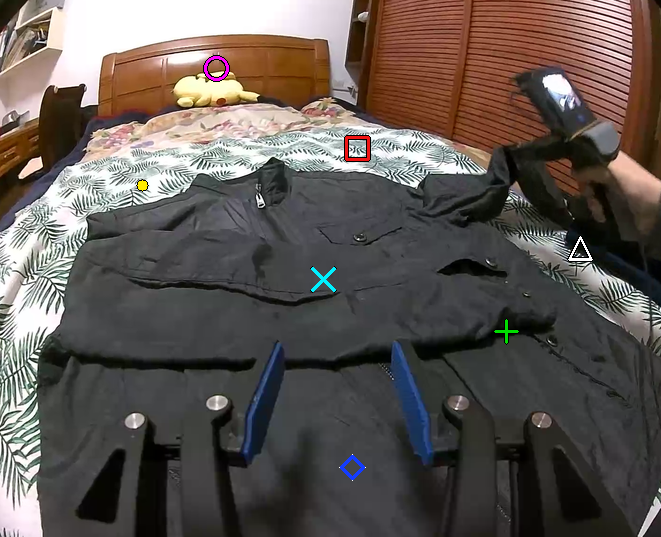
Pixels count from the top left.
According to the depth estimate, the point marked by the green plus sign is 0.215 m from the camera.
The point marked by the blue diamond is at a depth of 0.126 m.
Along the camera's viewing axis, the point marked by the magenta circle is 1.280 m out.
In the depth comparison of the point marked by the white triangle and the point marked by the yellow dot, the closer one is the point marked by the white triangle.
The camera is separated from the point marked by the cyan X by 0.274 m.
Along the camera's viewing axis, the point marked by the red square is 0.739 m out.
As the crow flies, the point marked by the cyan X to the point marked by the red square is 0.579 m.
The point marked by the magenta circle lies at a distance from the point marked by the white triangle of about 1.816 m.
